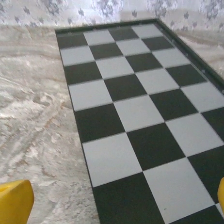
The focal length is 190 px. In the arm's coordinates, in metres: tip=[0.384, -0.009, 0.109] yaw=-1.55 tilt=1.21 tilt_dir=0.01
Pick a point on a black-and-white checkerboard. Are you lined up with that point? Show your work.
Black-and-white checkerboard: pixel (152, 111)
Where the gripper would land if it went straight down: (123, 217)
Gap right in the picture ≈ 0.029 m
Gap up in the picture ≈ 0.097 m
Picture right, in the arm's axes = (cos(yaw), sin(yaw)) = (cos(-1.55), sin(-1.55)) = (0.021, -1.000)
Picture up, in the arm's axes = (-sin(yaw), cos(yaw)) = (1.000, 0.021)
Move = gap right × picture right + gap up × picture up = 0.029 × (0.021, -1.000) + 0.097 × (1.000, 0.021) = (0.098, -0.027) m
Target = tip + move = (0.384, -0.009) + (0.098, -0.027) = (0.482, -0.036) m
Length of the move = √(0.098² + (-0.027)²) = 0.102 m
Lined up (within 0.02 m)? 0.102 ≥ 0.02, so no
